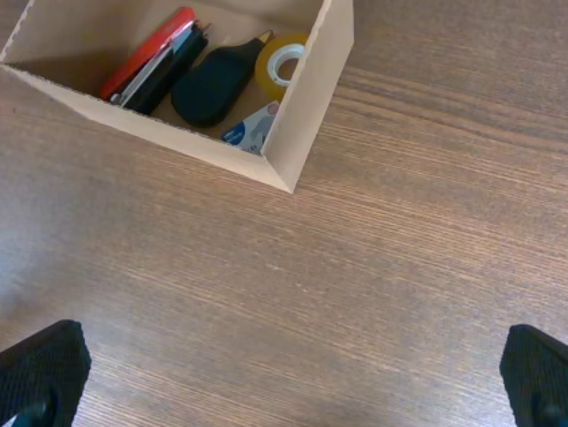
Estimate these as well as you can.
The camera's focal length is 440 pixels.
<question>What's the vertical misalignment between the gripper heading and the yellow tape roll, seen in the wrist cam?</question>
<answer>Estimate: 2.4 centimeters up.</answer>
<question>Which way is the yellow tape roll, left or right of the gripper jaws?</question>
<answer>Should be left.</answer>
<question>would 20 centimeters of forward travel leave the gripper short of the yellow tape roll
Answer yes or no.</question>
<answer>yes</answer>
